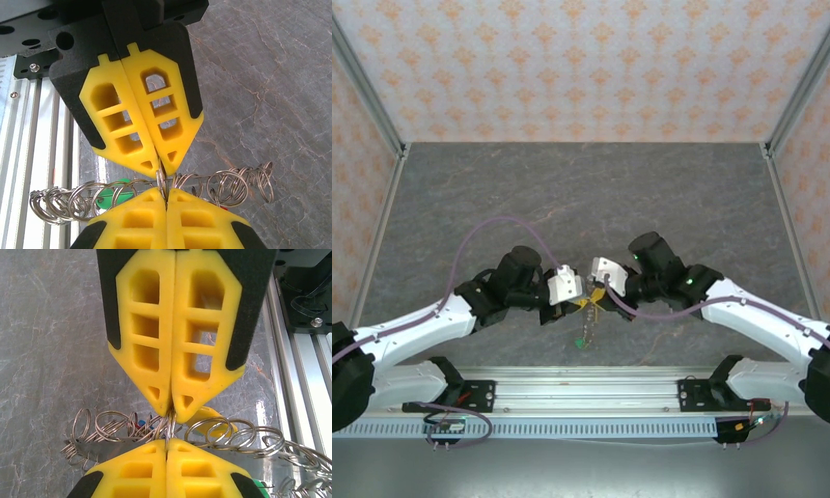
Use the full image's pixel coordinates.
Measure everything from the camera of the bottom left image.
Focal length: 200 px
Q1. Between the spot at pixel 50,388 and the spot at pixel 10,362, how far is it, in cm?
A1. 8.9

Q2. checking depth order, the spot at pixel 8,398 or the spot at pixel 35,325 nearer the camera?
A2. spot at pixel 8,398

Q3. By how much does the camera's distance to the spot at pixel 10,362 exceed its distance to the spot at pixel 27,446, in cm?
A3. 6.8

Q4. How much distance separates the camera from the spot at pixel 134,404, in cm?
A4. 24.9

